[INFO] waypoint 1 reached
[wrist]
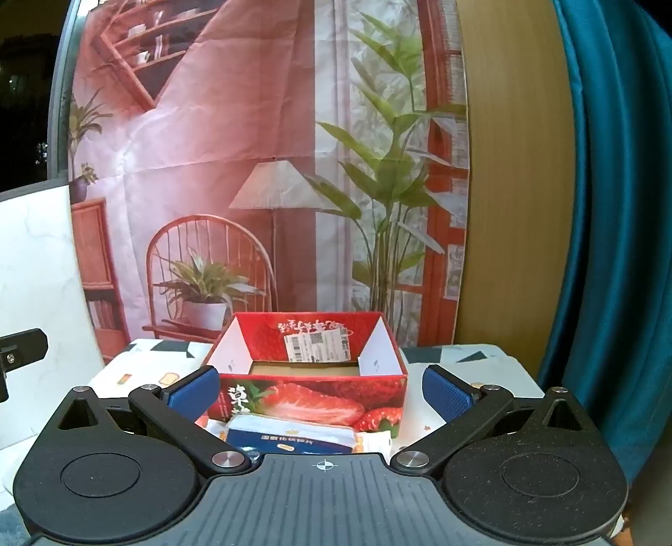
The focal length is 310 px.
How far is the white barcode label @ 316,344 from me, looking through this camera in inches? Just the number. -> 26
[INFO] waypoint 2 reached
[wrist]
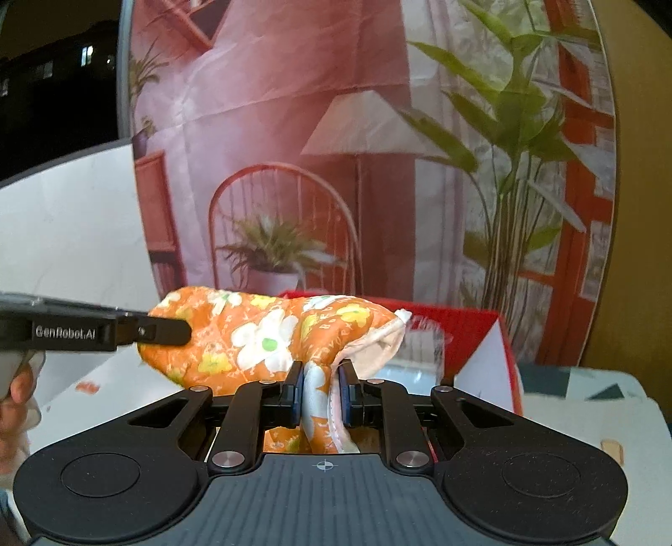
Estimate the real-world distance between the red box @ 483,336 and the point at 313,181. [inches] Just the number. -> 17
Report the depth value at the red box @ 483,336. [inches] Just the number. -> 15
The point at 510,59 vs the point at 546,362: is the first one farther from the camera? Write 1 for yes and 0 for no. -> 0
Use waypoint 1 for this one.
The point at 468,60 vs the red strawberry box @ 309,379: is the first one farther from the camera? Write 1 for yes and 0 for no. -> 1
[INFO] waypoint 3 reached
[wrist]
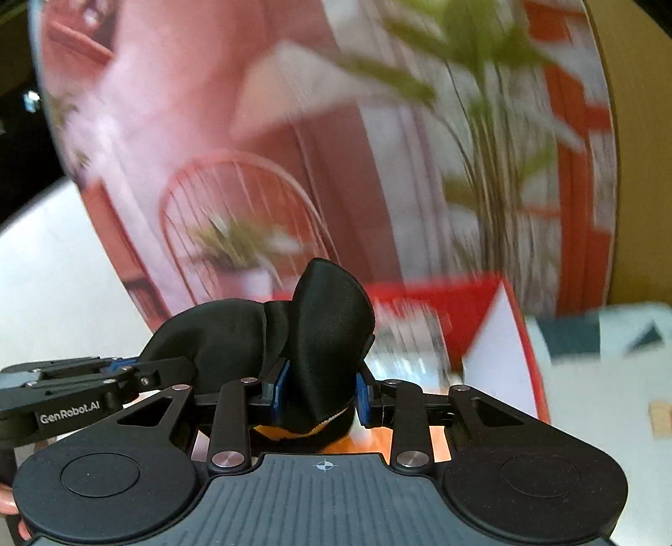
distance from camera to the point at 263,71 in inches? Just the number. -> 16
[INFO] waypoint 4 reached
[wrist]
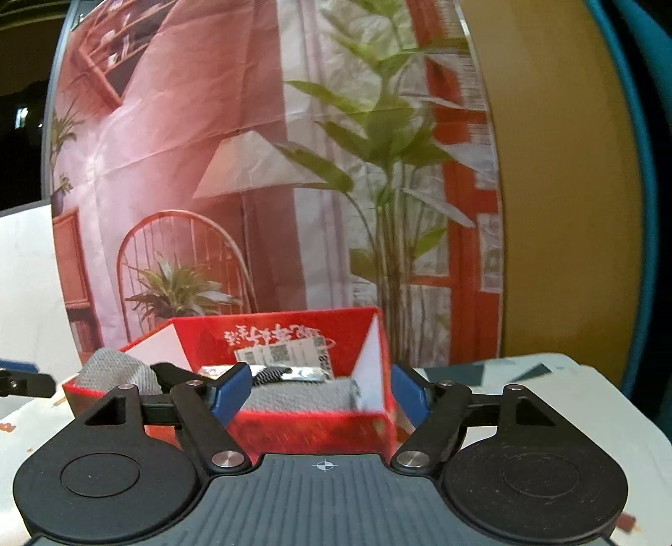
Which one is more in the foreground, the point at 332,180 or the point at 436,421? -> point at 436,421
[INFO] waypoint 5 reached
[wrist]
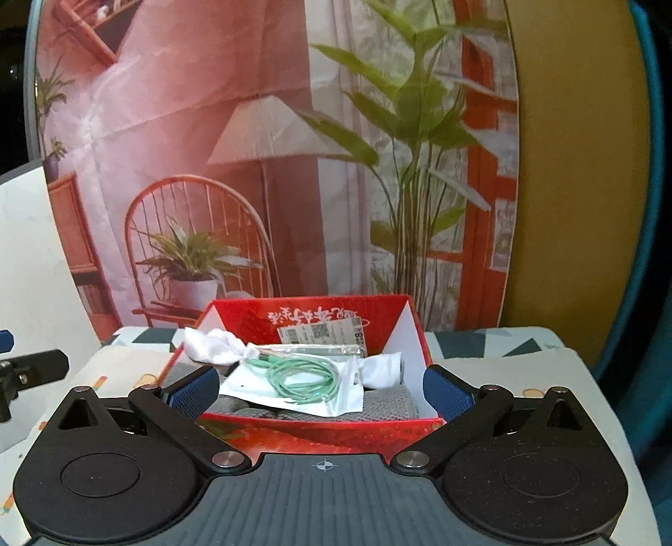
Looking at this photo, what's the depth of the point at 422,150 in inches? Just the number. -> 20
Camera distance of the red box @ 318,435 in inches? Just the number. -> 10
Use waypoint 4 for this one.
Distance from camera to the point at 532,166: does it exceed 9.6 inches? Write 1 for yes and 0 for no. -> 1
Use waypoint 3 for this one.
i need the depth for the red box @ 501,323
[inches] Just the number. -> 10
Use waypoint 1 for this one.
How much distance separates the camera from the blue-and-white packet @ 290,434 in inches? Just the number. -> 14
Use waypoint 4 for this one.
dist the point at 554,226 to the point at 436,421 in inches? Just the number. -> 23
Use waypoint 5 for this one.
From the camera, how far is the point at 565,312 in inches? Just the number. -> 22
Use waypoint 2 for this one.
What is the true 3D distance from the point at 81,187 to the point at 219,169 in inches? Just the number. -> 28
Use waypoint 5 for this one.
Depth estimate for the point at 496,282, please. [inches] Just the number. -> 24
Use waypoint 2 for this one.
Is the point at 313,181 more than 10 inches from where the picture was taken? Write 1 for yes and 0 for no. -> 1
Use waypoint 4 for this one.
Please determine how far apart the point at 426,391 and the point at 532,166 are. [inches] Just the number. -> 23
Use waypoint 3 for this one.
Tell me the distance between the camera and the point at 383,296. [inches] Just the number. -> 12
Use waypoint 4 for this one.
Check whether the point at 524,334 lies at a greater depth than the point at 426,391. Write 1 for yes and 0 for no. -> 1
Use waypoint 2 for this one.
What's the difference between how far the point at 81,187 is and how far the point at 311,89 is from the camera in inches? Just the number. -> 14
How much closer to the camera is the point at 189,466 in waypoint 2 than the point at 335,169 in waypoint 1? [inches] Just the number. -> 27
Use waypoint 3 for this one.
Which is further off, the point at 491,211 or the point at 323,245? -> point at 323,245
